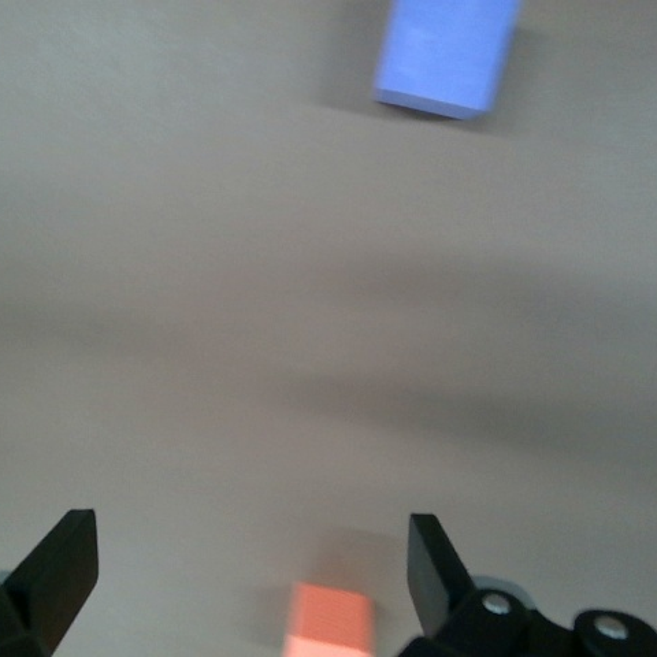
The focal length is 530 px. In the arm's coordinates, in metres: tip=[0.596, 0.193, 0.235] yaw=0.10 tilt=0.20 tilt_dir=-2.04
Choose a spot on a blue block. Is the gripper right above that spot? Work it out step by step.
Blue block: pixel (445, 47)
Spot straight below the gripper: (309, 321)
Error right in the picture ≈ 0.076 m
Error up in the picture ≈ 0.167 m
Picture right, in the arm's axes = (cos(yaw), sin(yaw)) = (cos(0.10), sin(0.10)) = (0.995, 0.100)
Picture up, in the arm's axes = (-sin(yaw), cos(yaw)) = (-0.100, 0.995)
Move = error right × picture right + error up × picture up = 0.076 × (0.995, 0.100) + 0.167 × (-0.100, 0.995) = (0.059, 0.174) m
Target = tip + move = (0.596, 0.193) + (0.059, 0.174) = (0.655, 0.367) m
Length of the move = √(0.059² + 0.174²) = 0.184 m
Lined up (within 0.02 m)? 0.184 ≥ 0.02, so no
